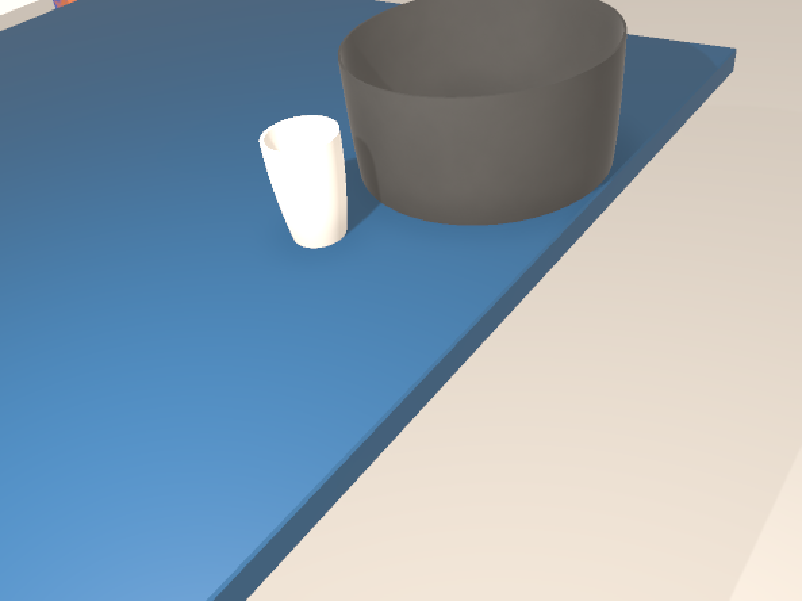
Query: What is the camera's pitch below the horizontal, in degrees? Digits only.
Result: 40
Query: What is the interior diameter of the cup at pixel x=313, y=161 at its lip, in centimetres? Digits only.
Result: 6
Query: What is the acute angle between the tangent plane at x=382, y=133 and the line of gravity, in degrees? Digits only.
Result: 1
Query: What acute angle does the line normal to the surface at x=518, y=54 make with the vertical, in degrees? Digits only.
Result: 88
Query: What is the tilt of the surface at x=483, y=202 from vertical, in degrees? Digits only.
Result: 3
